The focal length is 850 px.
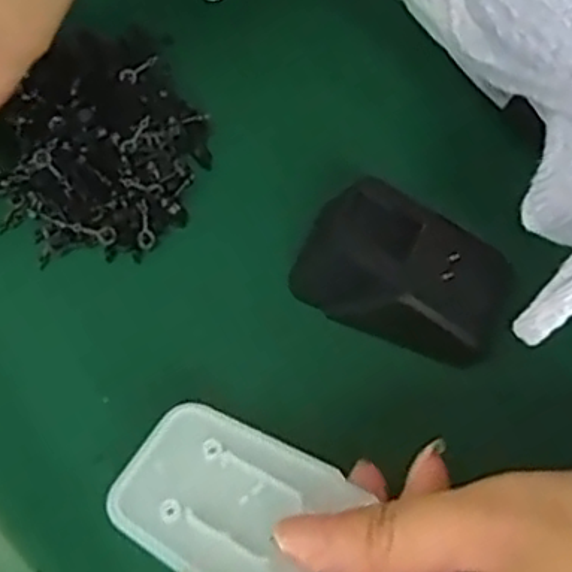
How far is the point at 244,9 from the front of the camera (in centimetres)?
34.9

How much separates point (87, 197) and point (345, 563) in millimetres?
157

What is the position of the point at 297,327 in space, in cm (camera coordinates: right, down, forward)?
(0.4, 1.5, 31.8)

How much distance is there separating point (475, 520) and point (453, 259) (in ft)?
0.329

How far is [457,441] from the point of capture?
0.951ft

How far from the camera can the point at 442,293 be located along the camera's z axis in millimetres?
280

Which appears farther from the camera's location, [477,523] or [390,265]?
[390,265]

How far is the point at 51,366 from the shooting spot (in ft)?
1.036

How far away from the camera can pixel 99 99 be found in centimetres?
31.4

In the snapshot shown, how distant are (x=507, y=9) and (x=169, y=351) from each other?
17.5cm

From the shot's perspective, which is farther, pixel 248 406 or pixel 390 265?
pixel 248 406

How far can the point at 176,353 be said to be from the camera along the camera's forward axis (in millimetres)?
321

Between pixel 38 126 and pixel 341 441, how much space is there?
159 mm

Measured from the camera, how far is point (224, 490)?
0.789ft

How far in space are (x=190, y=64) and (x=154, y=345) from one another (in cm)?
11.4

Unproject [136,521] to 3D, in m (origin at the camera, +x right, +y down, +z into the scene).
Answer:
(-0.041, 0.064, 0.235)

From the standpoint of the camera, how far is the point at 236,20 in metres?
0.347

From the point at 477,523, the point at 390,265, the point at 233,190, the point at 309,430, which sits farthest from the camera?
the point at 233,190

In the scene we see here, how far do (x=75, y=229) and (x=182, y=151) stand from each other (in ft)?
0.171

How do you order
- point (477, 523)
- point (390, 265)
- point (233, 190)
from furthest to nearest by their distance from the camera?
1. point (233, 190)
2. point (390, 265)
3. point (477, 523)

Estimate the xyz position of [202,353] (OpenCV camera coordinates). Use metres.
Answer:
(-0.032, 0.025, 0.320)

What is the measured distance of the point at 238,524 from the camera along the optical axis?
0.768ft
